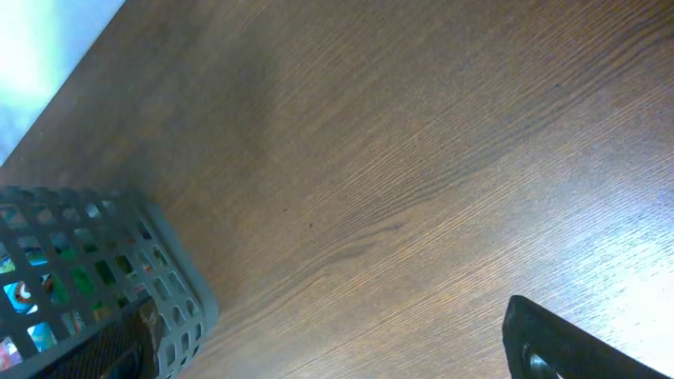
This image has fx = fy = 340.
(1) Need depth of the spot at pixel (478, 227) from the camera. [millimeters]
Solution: 324 millimeters
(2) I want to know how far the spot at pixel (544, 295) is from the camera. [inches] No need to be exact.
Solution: 12 inches
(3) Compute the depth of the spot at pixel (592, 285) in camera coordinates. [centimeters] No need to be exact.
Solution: 30 centimeters
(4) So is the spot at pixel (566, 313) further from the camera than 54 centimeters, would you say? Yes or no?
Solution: No
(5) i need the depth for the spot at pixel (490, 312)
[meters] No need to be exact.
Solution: 0.33 meters
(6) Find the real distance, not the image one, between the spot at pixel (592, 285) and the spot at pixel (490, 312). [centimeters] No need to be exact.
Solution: 9 centimeters
